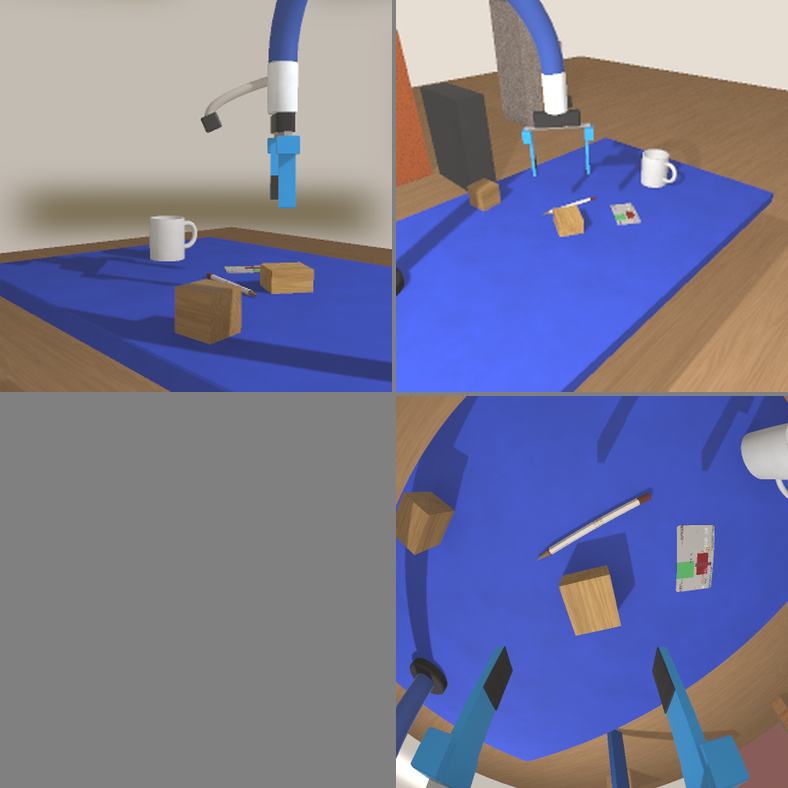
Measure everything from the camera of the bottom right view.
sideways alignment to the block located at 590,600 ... right: 0.5 centimetres
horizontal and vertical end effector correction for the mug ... right: 20.7 centimetres, up: 17.7 centimetres
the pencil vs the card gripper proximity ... the pencil
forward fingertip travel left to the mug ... 7.3 centimetres
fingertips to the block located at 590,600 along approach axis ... 9.5 centimetres
